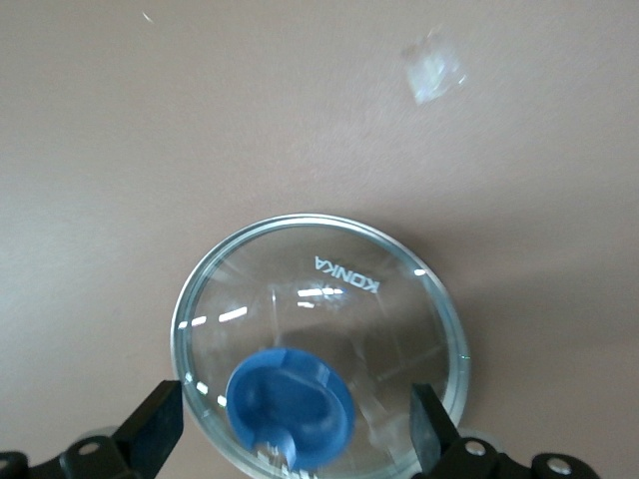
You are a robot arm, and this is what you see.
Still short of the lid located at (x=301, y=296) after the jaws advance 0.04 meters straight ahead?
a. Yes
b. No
a. Yes
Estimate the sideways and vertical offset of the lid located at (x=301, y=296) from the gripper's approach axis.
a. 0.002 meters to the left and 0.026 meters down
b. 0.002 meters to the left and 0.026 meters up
b. 0.002 meters to the left and 0.026 meters up
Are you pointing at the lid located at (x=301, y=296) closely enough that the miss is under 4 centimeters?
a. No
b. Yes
b. Yes
